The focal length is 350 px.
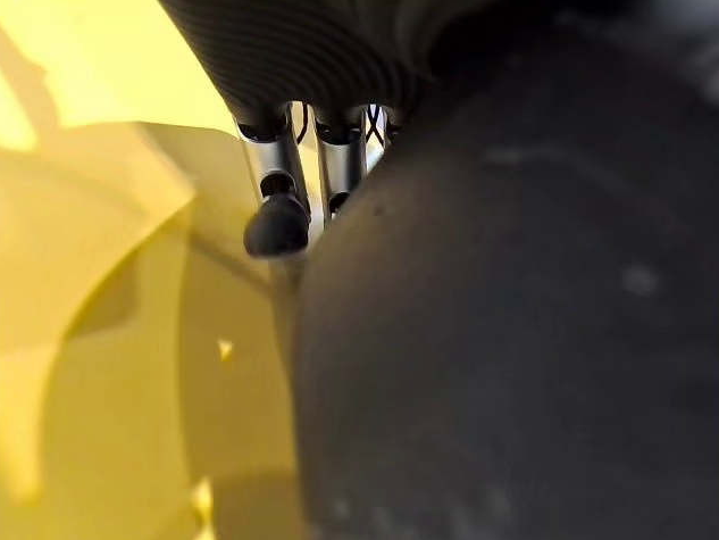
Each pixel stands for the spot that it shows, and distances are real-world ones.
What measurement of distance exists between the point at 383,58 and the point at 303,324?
5.3cm

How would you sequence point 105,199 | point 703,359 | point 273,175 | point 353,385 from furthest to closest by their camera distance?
point 105,199, point 273,175, point 353,385, point 703,359

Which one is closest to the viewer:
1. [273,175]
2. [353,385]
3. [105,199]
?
[353,385]

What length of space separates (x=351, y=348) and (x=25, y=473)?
0.135m

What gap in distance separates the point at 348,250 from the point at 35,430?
0.135m

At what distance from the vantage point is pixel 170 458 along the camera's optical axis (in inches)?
5.30

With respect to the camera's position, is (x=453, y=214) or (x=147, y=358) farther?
(x=147, y=358)

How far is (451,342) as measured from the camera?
1.95 inches

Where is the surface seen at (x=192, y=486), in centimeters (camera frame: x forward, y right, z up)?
(13.5, -6.5, -8.4)

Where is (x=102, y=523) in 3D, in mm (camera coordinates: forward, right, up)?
(121, -90, -89)

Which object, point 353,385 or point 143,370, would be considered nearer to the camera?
point 353,385

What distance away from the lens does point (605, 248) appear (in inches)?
1.63

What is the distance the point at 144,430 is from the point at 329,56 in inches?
5.59

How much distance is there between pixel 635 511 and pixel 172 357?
0.499 ft

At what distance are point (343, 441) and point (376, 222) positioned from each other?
0.039m

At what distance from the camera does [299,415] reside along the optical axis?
2.79 inches

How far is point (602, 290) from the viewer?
0.041 meters

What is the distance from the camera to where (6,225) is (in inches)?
5.27

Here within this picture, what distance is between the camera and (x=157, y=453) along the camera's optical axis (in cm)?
13.4

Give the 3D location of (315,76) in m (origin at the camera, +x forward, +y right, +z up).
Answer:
(0.077, -0.009, 0.040)

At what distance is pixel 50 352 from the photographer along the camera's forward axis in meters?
0.129

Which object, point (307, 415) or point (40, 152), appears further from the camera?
point (40, 152)

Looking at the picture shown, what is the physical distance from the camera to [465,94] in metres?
0.056
